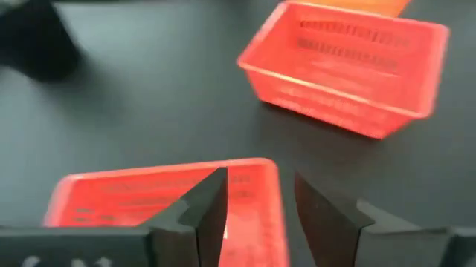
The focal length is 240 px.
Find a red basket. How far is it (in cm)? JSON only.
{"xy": [341, 64], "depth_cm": 27.9}
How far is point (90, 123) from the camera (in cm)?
28.2
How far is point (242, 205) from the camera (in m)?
0.206
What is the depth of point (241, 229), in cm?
19.7
